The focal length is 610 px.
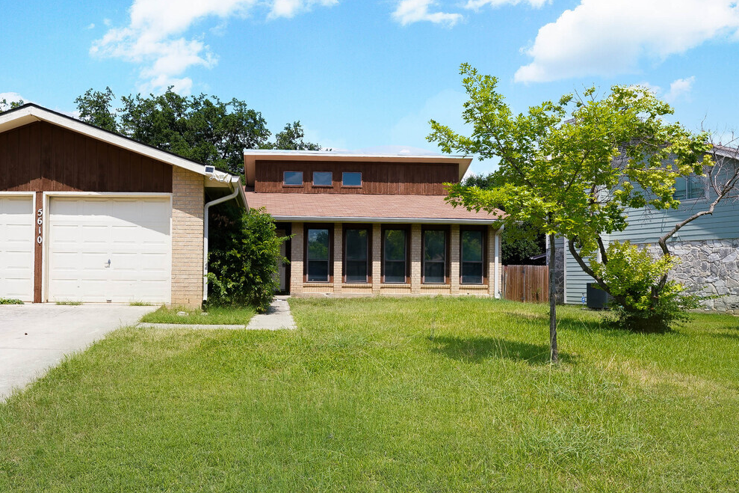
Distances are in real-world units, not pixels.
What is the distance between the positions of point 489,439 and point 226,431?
1.99 metres

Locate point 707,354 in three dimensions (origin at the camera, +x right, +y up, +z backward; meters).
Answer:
(4.83, -1.58, -9.64)

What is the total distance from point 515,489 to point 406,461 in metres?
0.71

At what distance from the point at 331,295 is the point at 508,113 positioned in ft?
42.8

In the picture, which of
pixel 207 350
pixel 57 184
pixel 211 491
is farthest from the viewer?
pixel 57 184

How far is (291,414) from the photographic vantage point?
5.09m

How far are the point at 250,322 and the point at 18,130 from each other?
22.0ft

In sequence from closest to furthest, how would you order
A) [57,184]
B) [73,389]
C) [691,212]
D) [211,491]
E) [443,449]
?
[211,491] → [443,449] → [73,389] → [57,184] → [691,212]

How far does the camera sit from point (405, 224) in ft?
70.2

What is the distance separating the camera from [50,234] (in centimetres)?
1217

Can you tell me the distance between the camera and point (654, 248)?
69.2 feet

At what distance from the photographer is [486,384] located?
21.8 ft

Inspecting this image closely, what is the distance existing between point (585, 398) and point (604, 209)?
323 centimetres

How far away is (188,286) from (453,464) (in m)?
9.23

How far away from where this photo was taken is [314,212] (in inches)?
808

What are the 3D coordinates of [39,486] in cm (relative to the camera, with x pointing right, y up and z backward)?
(-198, -144, -338)

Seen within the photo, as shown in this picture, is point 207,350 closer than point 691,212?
Yes

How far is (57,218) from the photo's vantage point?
1221 centimetres

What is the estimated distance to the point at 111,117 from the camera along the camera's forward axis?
130ft

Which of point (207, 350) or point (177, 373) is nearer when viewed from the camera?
point (177, 373)

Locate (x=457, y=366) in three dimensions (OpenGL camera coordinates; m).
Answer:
(1.02, -1.44, -7.47)

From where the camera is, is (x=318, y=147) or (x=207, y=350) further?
(x=318, y=147)

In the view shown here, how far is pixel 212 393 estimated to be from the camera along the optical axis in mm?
5638
